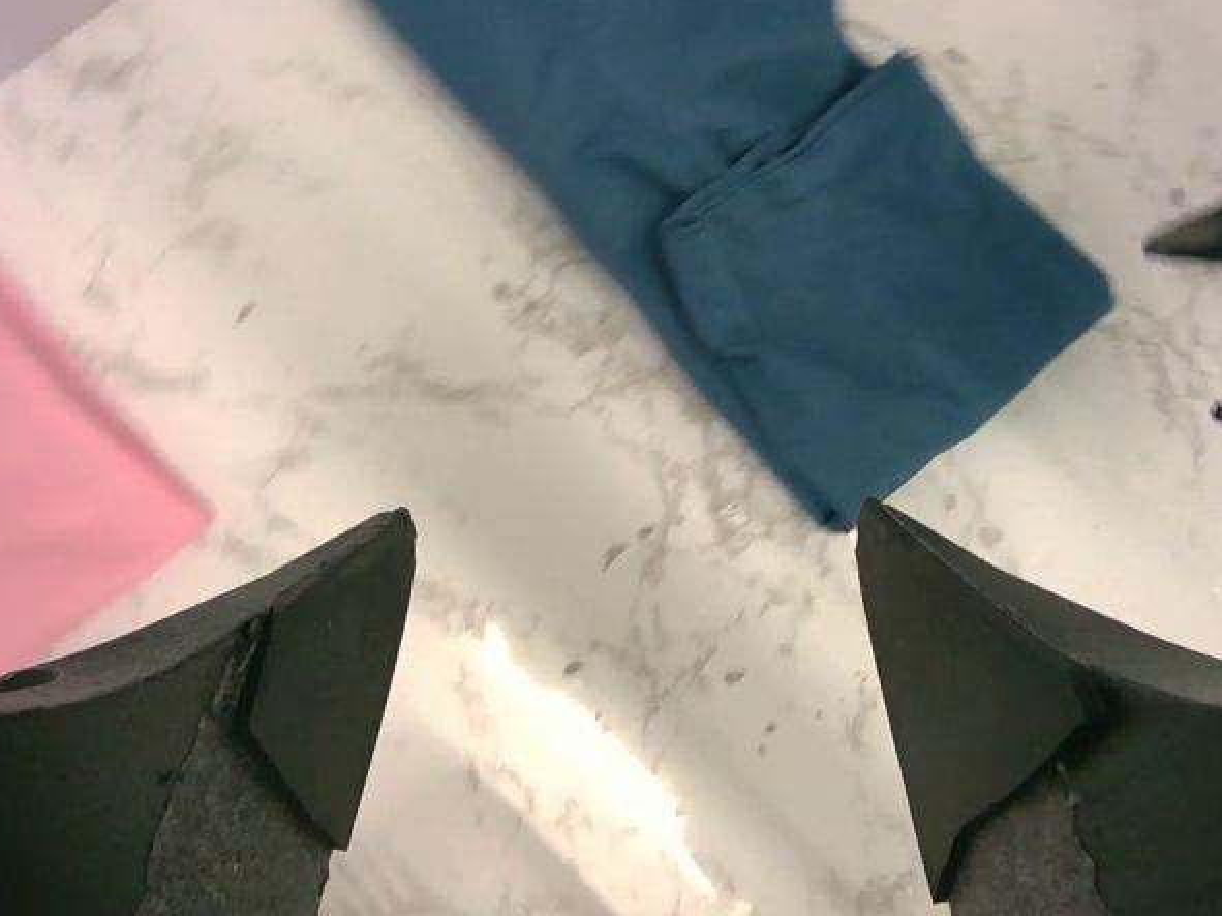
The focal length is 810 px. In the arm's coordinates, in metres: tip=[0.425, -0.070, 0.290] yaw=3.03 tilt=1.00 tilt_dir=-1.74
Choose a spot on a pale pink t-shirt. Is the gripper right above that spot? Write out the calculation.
Pale pink t-shirt: at (75, 507)
Spot straight below the gripper: (590, 519)
Gap right in the picture ≈ -0.243 m
Gap up in the picture ≈ 0.007 m
Picture right, in the arm's axes = (cos(yaw), sin(yaw)) = (cos(3.03), sin(3.03)) = (-0.994, 0.111)
Picture up, in the arm's axes = (-sin(yaw), cos(yaw)) = (-0.111, -0.994)
Move = gap right * picture right + gap up * picture up = -0.243 * (-0.994, 0.111) + 0.007 * (-0.111, -0.994) = (0.241, -0.034) m
Target = tip + move = (0.425, -0.070) + (0.241, -0.034) = (0.666, -0.104) m
Distance to move = sqrt(0.241^2 + (-0.034)^2) = 0.243 m
Lined up (within 0.02 m)? 0.243 >= 0.02, so no
